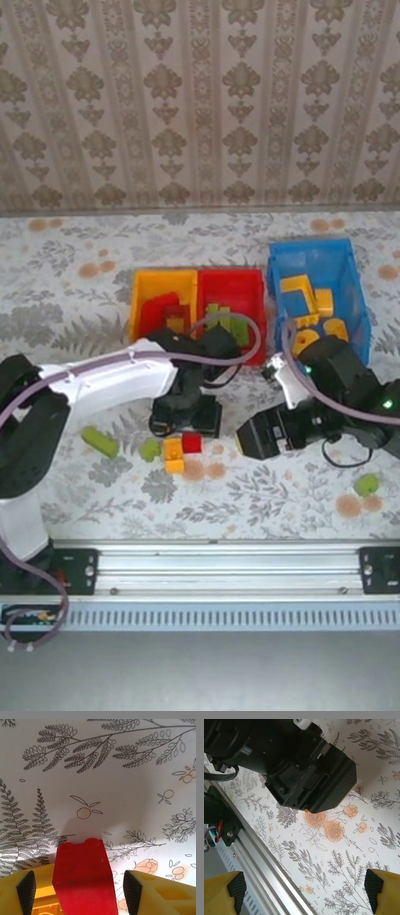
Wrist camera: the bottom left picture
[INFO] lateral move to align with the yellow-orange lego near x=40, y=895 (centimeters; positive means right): -2.5
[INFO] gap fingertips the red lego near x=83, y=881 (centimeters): 1.2
